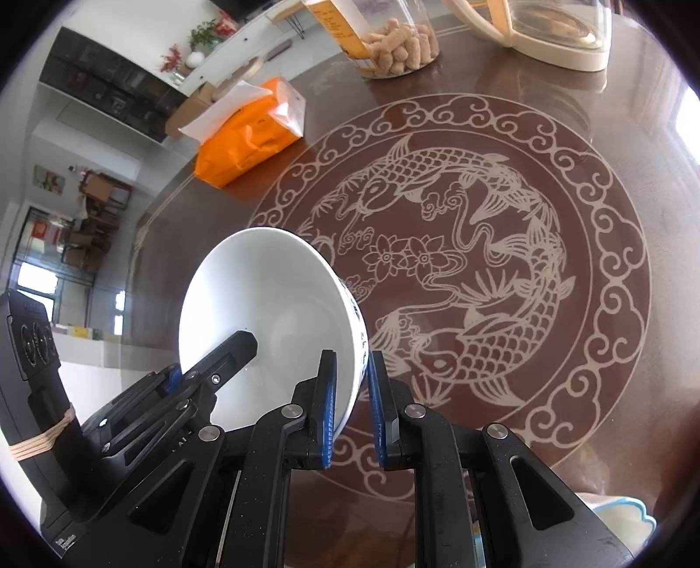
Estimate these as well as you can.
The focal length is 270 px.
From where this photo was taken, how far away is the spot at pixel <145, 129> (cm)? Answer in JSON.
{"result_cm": 209.5}
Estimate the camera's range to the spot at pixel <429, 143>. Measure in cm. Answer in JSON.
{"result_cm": 18.6}
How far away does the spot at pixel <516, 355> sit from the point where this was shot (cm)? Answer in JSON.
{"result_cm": 13.1}
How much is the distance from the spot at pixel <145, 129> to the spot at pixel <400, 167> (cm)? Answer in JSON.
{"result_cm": 355.5}
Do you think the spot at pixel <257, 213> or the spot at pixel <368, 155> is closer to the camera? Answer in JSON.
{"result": "spot at pixel <368, 155>"}
